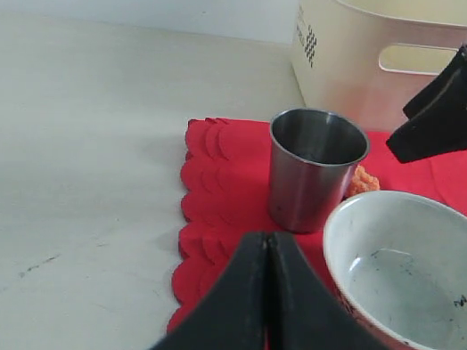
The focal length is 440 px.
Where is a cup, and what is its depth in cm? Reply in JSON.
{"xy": [318, 147], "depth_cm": 35.8}
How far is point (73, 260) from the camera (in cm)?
30.6
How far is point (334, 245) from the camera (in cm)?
28.3
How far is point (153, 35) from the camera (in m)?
0.631
